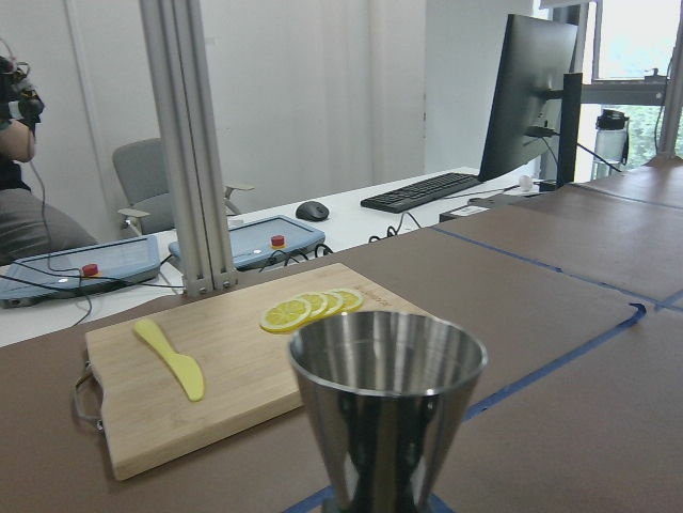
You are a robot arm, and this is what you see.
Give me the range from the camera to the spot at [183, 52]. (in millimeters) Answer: 565 mm
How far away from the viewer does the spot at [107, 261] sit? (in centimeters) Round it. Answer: 104 cm
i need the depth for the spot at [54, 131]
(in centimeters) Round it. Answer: 217 cm
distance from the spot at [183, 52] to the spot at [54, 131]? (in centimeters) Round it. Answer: 196 cm
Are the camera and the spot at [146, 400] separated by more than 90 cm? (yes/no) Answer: no
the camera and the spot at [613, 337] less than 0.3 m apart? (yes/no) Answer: no
